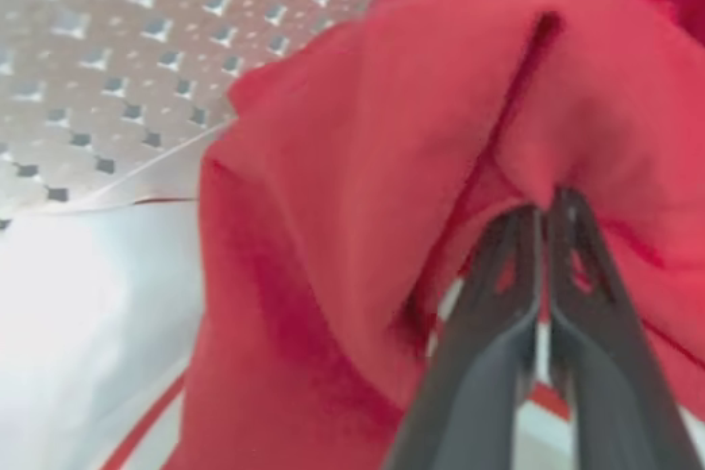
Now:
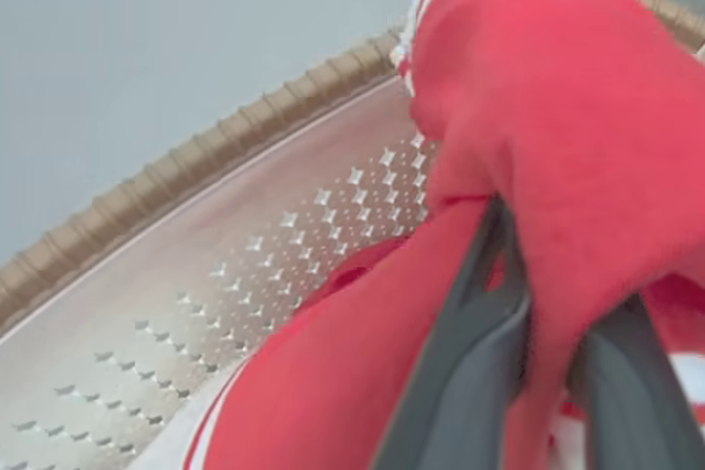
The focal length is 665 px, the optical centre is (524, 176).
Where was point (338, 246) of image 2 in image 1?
out of view
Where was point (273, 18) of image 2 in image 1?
out of view
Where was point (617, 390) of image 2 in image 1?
on the gripper
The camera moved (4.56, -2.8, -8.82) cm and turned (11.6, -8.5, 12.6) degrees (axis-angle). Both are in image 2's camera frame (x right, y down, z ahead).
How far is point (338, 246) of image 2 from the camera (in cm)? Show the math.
Same point in image 1: out of view, so can't triangulate
Estimated depth ≈ 24.3 cm
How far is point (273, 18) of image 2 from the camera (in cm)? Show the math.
Same point in image 1: out of view, so can't triangulate
Estimated depth ≈ 35.1 cm
